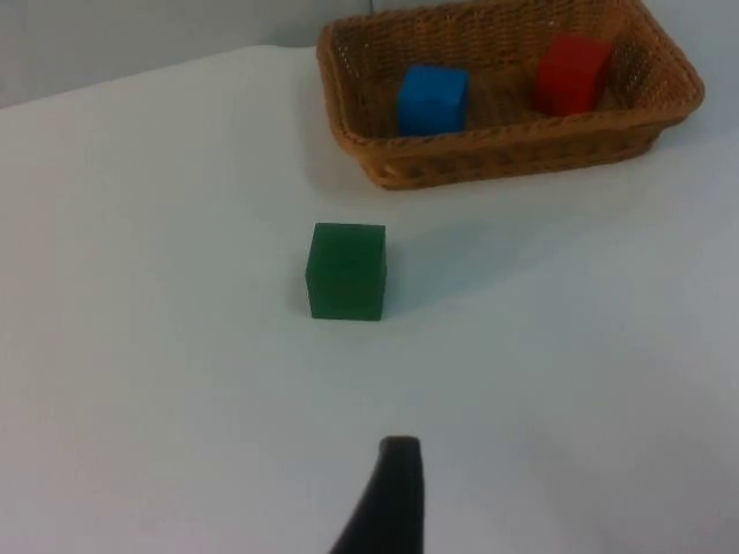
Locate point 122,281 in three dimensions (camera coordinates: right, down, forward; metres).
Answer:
(-0.188, -0.007, 0.534)

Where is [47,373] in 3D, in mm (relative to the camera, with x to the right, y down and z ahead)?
(-220, 56, 482)

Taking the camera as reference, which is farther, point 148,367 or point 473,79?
point 473,79

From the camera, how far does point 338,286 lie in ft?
1.553

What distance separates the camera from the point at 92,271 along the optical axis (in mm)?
541

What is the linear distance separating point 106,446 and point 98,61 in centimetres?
41.2

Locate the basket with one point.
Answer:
(508, 162)

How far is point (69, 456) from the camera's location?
44.1 cm

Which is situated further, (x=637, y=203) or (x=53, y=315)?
(x=637, y=203)

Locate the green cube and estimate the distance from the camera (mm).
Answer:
(344,271), 466 mm

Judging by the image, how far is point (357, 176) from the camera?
0.602 m

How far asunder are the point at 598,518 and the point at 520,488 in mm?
45

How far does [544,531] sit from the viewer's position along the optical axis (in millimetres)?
400

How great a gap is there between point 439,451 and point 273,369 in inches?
4.91

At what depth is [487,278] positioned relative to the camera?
0.522m

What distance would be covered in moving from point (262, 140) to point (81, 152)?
6.33 inches

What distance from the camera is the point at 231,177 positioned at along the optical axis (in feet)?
1.992

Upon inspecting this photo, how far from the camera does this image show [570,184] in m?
0.584

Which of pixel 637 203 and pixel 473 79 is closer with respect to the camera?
pixel 637 203
